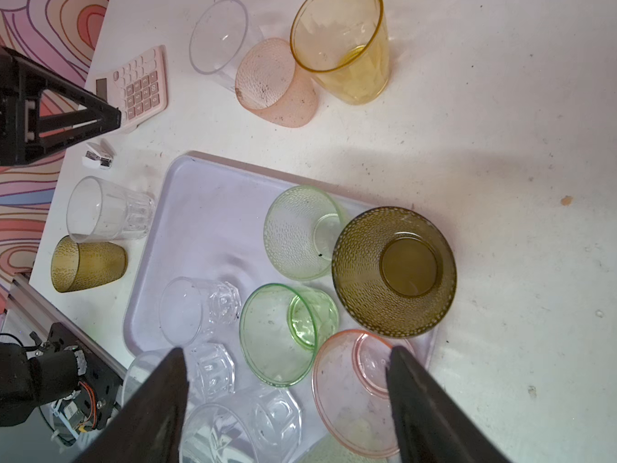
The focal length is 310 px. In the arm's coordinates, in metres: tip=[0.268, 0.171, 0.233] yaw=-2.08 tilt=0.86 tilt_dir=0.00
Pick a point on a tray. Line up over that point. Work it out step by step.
Tray: pixel (216, 198)
Where the gripper would land: (377, 314)
Offset right in the picture ≈ -0.218 m
Offset up in the picture ≈ 0.119 m
Picture right, in the arm's axes = (cos(yaw), sin(yaw)) = (cos(-2.08), sin(-2.08)) = (-0.487, -0.873)
Picture up, in the arm's axes = (-sin(yaw), cos(yaw)) = (0.873, -0.487)
Move = offset right · picture right + offset up · picture up = -0.218 · (-0.487, -0.873) + 0.119 · (0.873, -0.487) = (0.210, 0.132) m
Target = tip + move = (0.268, 0.171) + (0.210, 0.132) = (0.478, 0.303) m
Length of the move = √(0.210² + 0.132²) = 0.248 m
Lined up before moving (within 0.02 m)? 0.248 ≥ 0.02, so no
